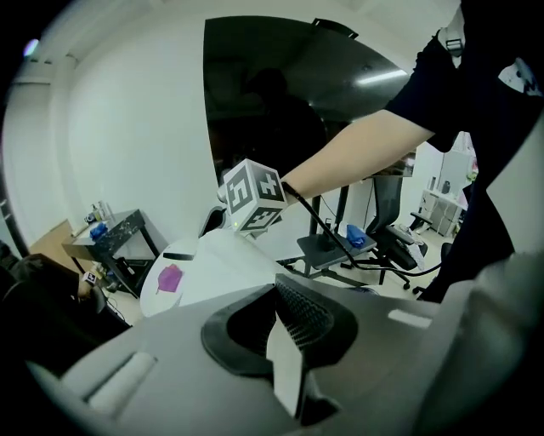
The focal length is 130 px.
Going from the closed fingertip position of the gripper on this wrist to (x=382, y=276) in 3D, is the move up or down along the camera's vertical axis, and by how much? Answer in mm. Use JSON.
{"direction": "down", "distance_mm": 536}

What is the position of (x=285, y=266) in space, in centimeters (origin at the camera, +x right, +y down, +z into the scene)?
(11.1, 52.6, 121.8)

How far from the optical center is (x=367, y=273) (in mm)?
1093

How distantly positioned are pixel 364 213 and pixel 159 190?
6.052 feet

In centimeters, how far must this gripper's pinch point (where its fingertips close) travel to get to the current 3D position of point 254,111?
45.3

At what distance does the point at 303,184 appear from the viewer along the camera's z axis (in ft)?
0.68

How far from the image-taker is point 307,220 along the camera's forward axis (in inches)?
42.91

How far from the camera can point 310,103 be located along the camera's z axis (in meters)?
0.36

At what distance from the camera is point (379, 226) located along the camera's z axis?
93.3 cm

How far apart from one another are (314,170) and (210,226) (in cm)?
22.5

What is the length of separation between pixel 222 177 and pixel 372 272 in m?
1.58

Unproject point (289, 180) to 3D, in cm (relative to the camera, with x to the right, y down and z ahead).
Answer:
(2.6, -5.7, 21.6)

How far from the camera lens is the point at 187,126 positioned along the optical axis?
631 mm

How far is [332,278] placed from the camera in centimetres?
106.5

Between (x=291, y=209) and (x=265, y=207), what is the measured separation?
87.6cm

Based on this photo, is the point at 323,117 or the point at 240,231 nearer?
the point at 240,231

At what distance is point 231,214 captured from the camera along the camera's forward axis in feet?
0.57

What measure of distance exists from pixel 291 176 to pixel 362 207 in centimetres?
125.5

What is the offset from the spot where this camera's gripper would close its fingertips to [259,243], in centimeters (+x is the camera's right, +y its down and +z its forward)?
(-13.5, 20.4, 100.5)

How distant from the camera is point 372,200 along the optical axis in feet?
3.67

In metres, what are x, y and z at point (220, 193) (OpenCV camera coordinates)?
(-0.084, -0.032, 0.193)

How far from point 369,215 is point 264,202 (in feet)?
4.81

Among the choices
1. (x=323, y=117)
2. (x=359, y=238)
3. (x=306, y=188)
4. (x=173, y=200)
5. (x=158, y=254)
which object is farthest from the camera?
(x=158, y=254)

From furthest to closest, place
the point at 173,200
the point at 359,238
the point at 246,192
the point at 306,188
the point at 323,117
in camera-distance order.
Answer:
the point at 173,200, the point at 359,238, the point at 323,117, the point at 306,188, the point at 246,192

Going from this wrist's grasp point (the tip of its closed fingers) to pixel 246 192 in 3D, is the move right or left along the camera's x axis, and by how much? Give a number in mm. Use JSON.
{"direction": "left", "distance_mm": 42}

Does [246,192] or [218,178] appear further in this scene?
[218,178]

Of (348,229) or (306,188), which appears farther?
(348,229)
